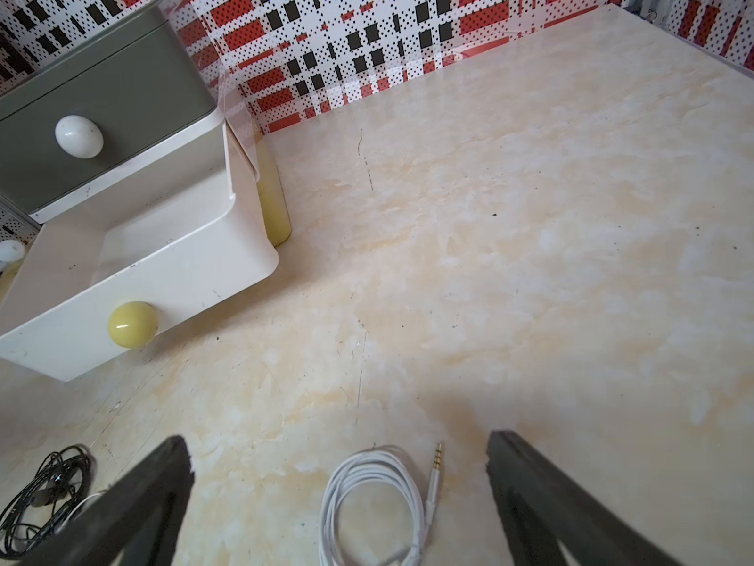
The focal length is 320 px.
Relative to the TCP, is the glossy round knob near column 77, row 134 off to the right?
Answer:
No
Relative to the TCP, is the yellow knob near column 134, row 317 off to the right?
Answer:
No
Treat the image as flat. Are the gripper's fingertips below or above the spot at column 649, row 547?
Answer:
Above
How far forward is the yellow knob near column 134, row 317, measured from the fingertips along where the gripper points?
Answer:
11.0 cm
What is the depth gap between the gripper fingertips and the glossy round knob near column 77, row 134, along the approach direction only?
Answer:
19.3 cm
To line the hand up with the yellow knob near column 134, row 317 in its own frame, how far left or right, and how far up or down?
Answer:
13.4 cm left, 2.5 cm down
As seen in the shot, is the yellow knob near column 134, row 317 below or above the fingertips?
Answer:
Above
